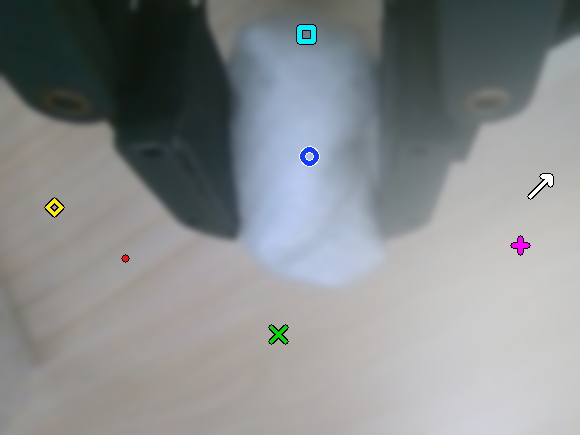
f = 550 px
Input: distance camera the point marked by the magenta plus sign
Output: 14.7 centimeters
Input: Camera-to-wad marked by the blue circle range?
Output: 9.3 centimeters
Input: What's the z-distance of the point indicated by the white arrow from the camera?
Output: 13.6 centimeters
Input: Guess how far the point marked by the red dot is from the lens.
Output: 17.6 centimeters
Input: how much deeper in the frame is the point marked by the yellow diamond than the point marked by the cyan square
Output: 8.4 centimeters
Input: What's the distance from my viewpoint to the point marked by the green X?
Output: 17.9 centimeters
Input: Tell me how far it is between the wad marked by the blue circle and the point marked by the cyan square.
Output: 1.9 centimeters
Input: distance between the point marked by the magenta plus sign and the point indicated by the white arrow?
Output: 2.2 centimeters
